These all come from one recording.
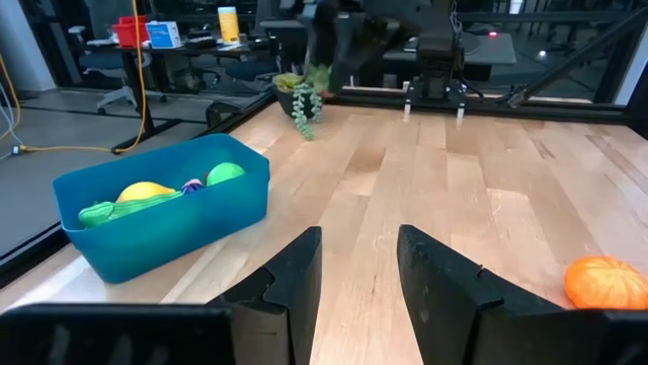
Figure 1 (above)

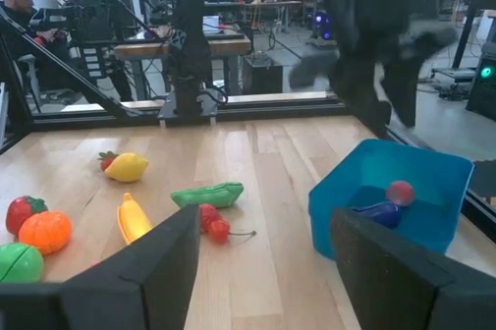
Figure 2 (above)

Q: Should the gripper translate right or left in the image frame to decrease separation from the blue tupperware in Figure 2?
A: right
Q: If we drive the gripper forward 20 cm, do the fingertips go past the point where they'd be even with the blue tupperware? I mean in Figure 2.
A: no
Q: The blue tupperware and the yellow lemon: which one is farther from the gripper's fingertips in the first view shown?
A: the yellow lemon
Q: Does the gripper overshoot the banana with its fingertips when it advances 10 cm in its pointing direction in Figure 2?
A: no
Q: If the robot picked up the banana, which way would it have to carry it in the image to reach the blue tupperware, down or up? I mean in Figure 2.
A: up
